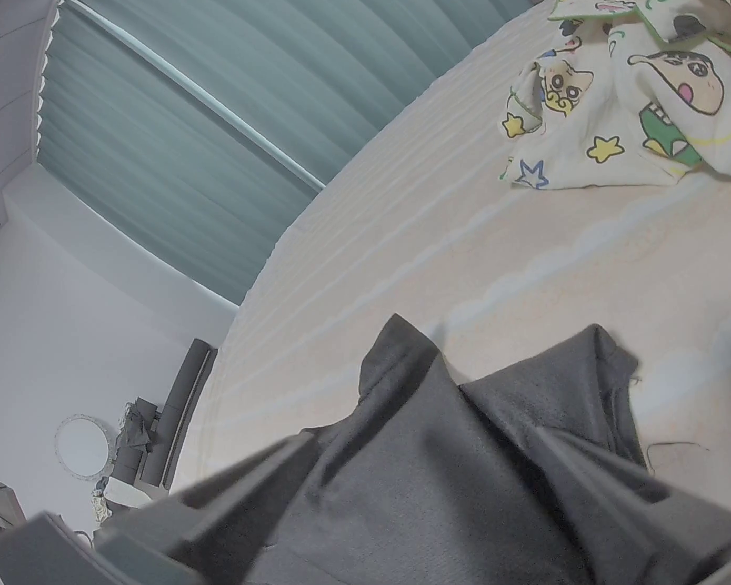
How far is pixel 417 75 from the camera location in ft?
3.483

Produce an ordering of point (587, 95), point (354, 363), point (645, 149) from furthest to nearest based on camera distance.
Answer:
1. point (354, 363)
2. point (587, 95)
3. point (645, 149)

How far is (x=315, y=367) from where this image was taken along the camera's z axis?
0.283 m

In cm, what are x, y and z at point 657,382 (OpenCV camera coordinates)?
(10.0, 3.2, 5.8)

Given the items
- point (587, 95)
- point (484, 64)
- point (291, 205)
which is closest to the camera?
point (587, 95)

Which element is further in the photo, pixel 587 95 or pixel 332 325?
pixel 332 325

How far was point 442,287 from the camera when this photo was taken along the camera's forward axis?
0.608ft

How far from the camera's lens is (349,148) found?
1388 millimetres

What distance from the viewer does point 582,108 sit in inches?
4.41

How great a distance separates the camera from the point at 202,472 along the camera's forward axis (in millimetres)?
472

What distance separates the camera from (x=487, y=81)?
0.383m

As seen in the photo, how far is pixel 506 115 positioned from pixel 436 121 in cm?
33.5

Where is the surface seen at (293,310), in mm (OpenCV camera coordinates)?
(-123, 30, 470)

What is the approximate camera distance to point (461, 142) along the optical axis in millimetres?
304

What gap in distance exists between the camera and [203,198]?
1.718 m

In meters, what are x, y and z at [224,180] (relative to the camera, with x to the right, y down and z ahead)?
(-0.912, -0.702, 1.612)

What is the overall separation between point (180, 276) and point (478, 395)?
281.3 cm

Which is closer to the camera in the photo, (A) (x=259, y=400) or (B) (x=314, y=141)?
(A) (x=259, y=400)

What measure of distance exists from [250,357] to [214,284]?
2.132 m

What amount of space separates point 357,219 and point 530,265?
370mm

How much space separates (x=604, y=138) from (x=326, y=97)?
4.747ft

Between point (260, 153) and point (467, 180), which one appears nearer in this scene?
point (467, 180)

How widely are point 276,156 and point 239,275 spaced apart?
1136 millimetres
